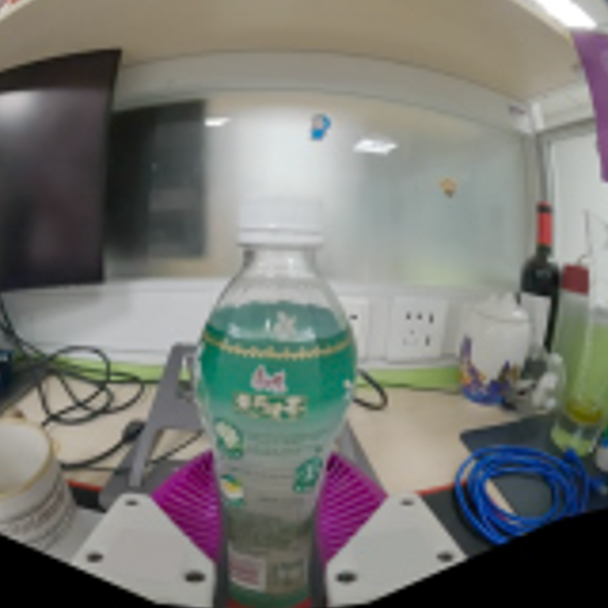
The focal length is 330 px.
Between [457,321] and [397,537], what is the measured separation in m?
0.41

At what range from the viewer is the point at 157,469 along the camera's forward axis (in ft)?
0.78

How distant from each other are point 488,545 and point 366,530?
0.19m

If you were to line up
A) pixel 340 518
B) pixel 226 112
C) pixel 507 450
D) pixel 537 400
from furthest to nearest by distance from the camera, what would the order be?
pixel 226 112 → pixel 537 400 → pixel 507 450 → pixel 340 518

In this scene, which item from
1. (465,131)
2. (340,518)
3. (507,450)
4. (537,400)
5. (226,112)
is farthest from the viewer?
(465,131)

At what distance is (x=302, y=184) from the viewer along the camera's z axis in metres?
0.42

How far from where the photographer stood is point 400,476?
0.27m

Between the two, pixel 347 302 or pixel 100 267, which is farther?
pixel 347 302

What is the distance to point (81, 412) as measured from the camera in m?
0.32

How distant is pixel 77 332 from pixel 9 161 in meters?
0.27

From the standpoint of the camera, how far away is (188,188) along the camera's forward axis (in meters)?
0.41

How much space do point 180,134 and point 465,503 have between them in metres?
0.53

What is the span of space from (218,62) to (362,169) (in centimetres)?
25.0

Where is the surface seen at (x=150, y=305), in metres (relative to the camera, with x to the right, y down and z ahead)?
(-0.200, 0.001, 0.403)

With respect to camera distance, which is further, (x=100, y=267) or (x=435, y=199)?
(x=435, y=199)

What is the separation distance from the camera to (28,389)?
33.4 centimetres

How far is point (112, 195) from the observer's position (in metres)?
0.40

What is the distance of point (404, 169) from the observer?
1.390 ft

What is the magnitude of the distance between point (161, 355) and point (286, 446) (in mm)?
374

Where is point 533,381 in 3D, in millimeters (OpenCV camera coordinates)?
(296, 93, 334)

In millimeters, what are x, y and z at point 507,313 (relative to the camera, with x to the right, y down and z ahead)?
(249, 9, 348)

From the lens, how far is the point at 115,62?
282 millimetres

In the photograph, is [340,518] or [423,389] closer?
[340,518]
